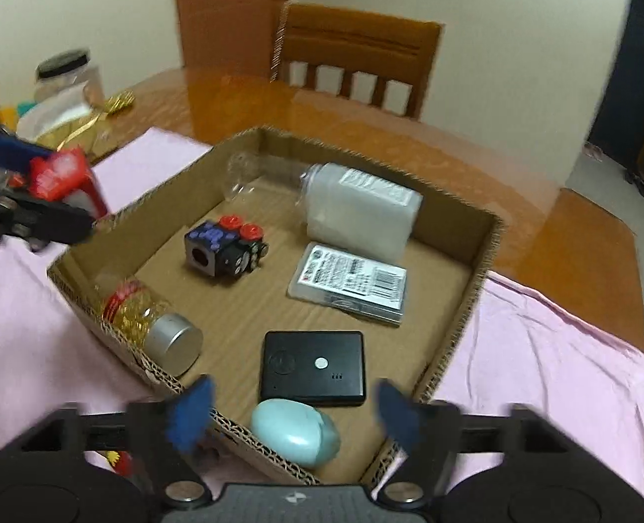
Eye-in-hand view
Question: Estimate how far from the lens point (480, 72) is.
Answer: Roughly 162.7 cm.

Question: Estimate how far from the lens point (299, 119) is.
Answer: Roughly 52.1 cm.

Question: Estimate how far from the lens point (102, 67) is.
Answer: Roughly 108.1 cm.

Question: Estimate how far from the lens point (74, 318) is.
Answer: Roughly 27.2 cm.

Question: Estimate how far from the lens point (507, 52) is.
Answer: Roughly 146.6 cm.

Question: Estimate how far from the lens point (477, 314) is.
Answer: Roughly 29.9 cm.

